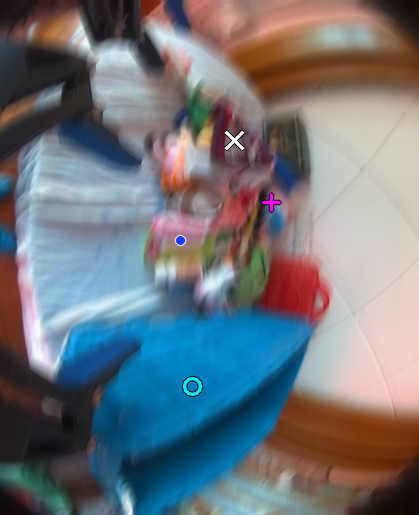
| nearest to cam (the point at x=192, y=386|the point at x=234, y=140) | point at x=192, y=386 |
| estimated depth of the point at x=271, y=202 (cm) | 72.5 |
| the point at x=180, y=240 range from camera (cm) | 40.7 |
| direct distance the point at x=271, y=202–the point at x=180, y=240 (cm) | 48.6 |
